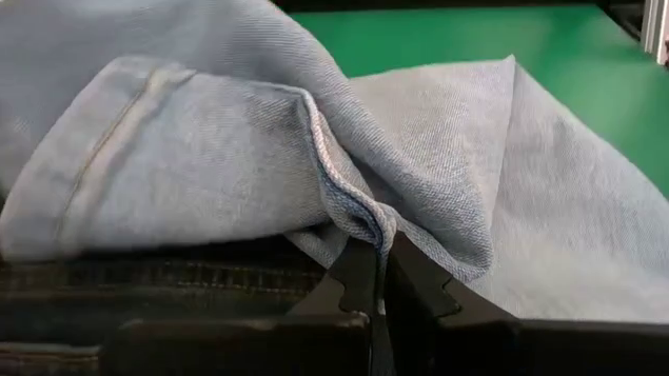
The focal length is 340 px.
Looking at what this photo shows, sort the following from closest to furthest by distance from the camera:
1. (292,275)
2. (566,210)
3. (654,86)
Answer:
(292,275)
(566,210)
(654,86)

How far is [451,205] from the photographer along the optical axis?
0.106 meters

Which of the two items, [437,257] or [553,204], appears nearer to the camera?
[437,257]

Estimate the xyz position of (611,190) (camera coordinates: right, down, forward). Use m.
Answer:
(0.142, 0.001, 0.171)

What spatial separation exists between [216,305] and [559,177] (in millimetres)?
171

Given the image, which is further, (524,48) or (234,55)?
(524,48)

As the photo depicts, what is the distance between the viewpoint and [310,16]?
12.98 inches

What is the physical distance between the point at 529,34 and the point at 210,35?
1.060 feet

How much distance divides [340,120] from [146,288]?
88mm

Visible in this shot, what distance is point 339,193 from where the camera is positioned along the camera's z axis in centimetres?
9.3

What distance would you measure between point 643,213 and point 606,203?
18 mm

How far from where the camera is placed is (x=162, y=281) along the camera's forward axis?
119 millimetres

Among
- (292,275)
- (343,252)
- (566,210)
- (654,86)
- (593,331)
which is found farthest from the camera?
(654,86)

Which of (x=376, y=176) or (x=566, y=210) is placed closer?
(x=376, y=176)

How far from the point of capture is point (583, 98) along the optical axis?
26.7cm

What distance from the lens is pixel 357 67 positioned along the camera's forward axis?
283mm

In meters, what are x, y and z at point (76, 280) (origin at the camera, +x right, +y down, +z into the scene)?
(-0.093, 0.034, 0.122)

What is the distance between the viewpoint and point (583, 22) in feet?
1.098

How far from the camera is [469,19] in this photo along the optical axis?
33.3 cm

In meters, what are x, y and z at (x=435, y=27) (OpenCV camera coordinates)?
(0.096, -0.152, 0.322)

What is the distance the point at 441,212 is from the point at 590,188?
0.384 ft

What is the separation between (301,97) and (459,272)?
7.5 centimetres

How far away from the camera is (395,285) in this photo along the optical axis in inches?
3.18
